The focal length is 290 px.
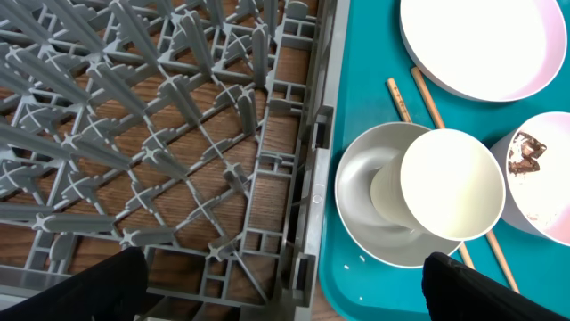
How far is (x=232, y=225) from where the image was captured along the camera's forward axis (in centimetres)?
26.4

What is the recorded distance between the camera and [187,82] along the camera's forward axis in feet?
0.900

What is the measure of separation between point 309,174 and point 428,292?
11.4cm

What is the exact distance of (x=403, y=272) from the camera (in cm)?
27.0

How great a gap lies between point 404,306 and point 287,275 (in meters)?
0.124

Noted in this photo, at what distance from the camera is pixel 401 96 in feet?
0.977

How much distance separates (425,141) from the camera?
0.202m

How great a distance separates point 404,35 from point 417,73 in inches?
1.63

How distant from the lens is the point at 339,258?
0.879ft

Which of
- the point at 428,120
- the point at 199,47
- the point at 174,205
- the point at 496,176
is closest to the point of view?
the point at 496,176

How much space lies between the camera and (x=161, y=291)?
0.240 metres

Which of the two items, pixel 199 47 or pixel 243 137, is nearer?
pixel 199 47

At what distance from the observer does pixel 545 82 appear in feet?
0.987

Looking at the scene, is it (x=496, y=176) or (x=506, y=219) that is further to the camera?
(x=506, y=219)

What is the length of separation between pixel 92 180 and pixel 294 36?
8.97 inches

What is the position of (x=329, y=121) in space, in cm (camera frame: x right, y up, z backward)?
(2.9, 2.7, -19.4)

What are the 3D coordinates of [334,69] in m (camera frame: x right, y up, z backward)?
(0.033, 0.062, -0.195)
